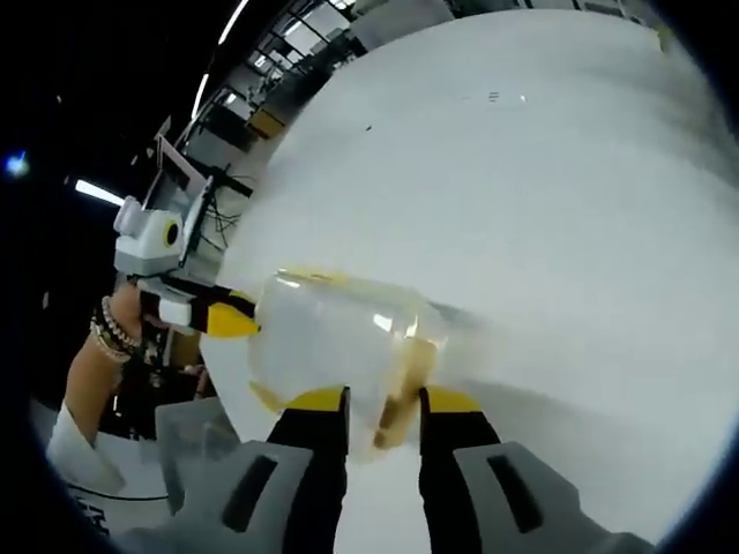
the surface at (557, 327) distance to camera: 130 mm
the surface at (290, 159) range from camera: 547 mm
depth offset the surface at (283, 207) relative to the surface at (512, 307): 294 mm
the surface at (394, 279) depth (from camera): 226 mm
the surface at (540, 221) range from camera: 157 mm
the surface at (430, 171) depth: 242 mm
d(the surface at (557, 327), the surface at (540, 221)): 83 mm
